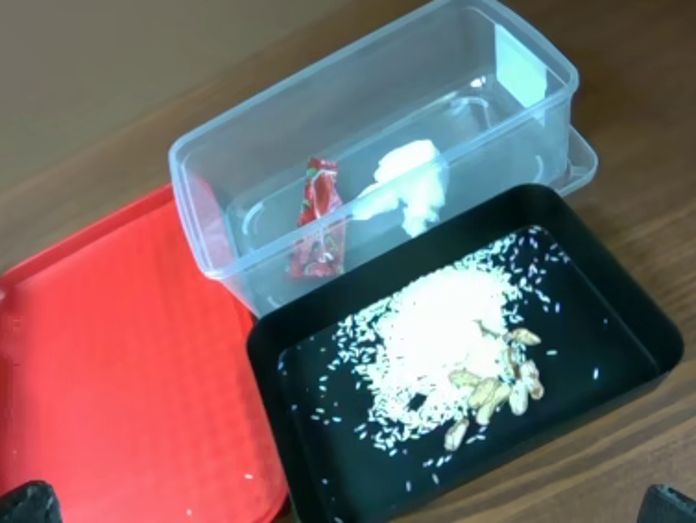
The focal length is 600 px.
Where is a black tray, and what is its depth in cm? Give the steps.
Pixel: (604, 329)
Edges: (277, 441), (623, 267)
Size in the image = sqrt((623 - 277)**2 + (441 - 267)**2) = 387 px
Real size ~ 27.0 cm
Distance from the camera = focal length * real size / size in the image = 600 * 27.0 / 387 = 41.9 cm
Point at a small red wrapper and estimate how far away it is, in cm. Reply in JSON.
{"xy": [318, 254], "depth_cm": 45.8}
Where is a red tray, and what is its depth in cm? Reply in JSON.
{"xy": [117, 413], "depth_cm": 52.5}
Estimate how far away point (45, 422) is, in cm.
54.6
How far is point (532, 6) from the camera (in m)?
0.643
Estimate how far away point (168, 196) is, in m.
0.659
